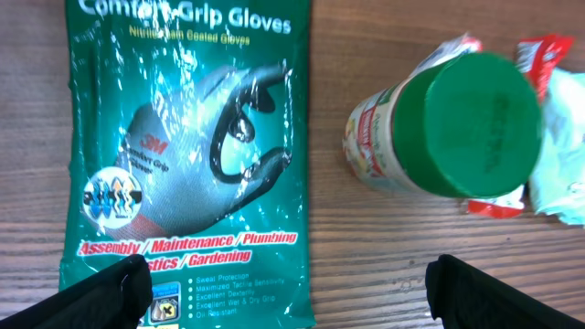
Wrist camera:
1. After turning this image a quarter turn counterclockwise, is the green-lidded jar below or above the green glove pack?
Above
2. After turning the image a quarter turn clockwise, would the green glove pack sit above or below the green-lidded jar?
Above
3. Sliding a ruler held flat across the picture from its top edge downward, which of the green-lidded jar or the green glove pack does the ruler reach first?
The green glove pack
